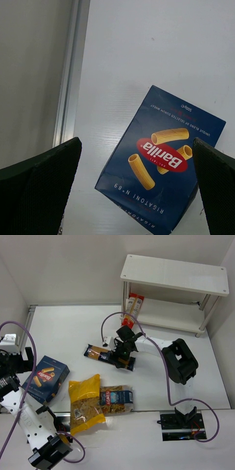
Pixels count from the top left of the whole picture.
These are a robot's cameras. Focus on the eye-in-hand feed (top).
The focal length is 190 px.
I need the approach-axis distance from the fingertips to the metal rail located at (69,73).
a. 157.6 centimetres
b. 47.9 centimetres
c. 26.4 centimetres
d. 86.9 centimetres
c
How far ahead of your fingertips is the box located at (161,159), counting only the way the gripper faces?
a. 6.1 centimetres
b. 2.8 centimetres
a
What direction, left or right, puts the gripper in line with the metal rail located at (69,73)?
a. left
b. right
a
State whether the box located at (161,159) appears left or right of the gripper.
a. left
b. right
b
